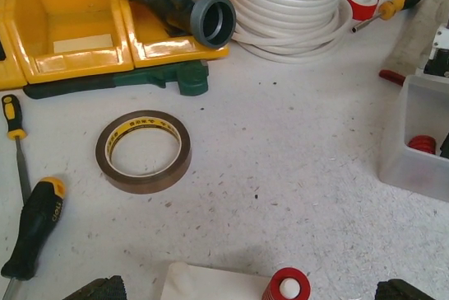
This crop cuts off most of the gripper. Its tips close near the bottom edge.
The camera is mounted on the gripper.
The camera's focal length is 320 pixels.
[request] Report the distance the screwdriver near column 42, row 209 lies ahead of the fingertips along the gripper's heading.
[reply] Around 17.8 centimeters to go.
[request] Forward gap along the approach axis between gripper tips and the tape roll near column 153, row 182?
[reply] 21.9 centimeters more.
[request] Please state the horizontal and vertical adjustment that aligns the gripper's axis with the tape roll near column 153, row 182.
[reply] Move 10.1 centimeters left and 6.6 centimeters down.
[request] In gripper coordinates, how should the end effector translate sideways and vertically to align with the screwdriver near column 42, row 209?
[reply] It's 19.3 centimeters left and 7.4 centimeters down.
